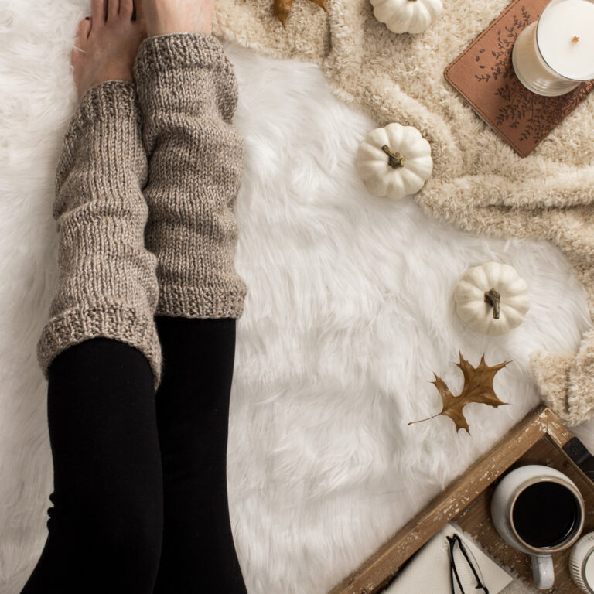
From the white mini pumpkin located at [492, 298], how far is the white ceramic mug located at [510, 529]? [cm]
The distance is about 24.1 centimeters.
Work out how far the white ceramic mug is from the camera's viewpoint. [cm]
Its depth is about 87.1 centimeters.
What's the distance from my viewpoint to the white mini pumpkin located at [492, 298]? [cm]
Its depth is about 89.6 centimeters.
